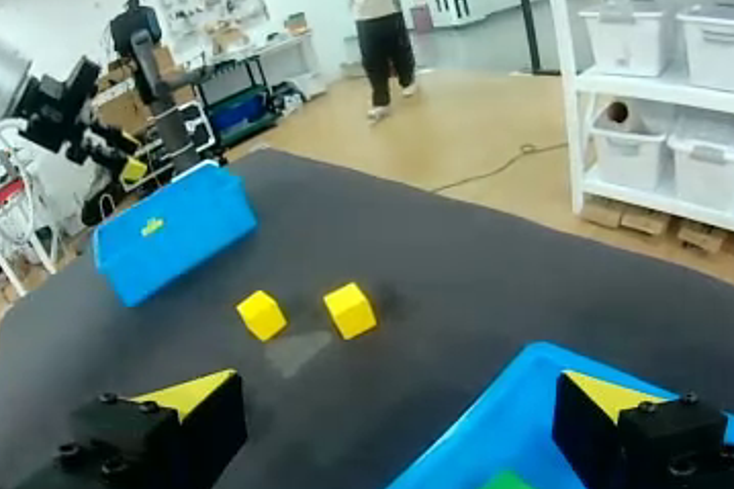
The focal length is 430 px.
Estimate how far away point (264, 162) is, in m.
0.784
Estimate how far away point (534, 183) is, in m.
1.910
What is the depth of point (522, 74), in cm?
335.2
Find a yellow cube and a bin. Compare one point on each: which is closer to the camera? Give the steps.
Yellow cube: at (348, 303), depth ~ 34.9 cm
Bin: at (712, 148), depth ~ 109.7 cm
Depths: 34.9 < 109.7
Closer: yellow cube
